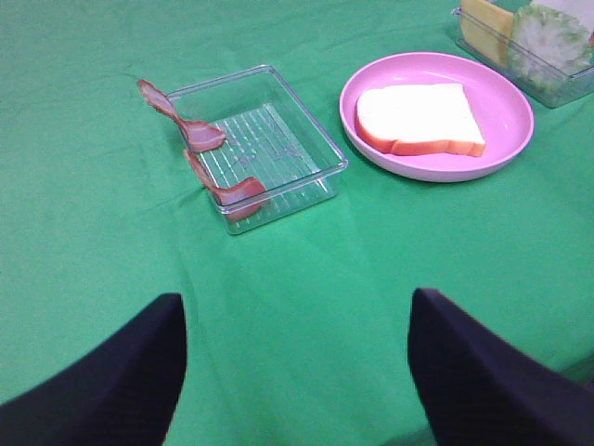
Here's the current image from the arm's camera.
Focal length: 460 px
Operator: Let me know the depth of the spot at pixel (146,206). Give it in cm. Leave out the unit.
Robot: 47.1
Operator: Quick one: depth of the spot at pixel (274,360) in cm? Leave out the unit.
Robot: 36.3
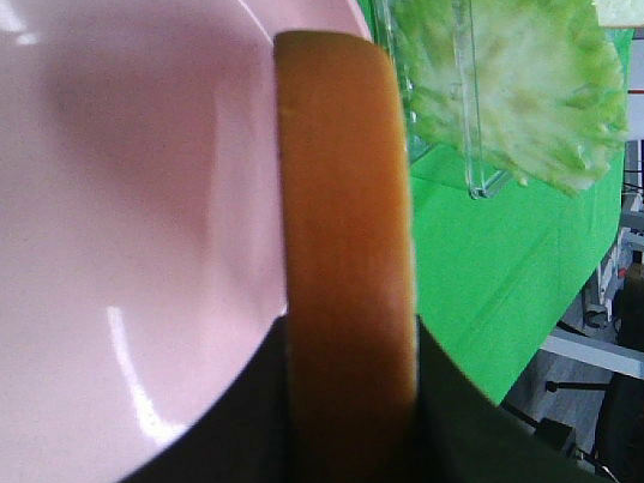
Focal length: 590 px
Operator: Let me know the depth of the spot at pixel (553,464). Give it in cm. Leave out the unit.
Robot: 6.9
Operator: Quick one: depth of the spot at pixel (72,167) in cm? Leave out the unit.
Robot: 16.4
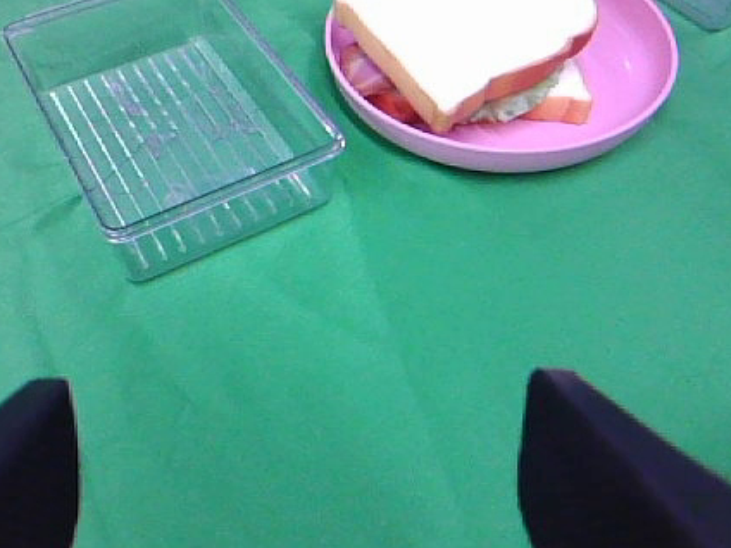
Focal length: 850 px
Operator: Let me know the depth of the spot at pixel (169,421). Give it in cm. Leave out the unit.
Robot: 39.4
Operator: Quick one: depth of the spot at pixel (121,269) in cm? Leave out the unit.
Robot: 44.3
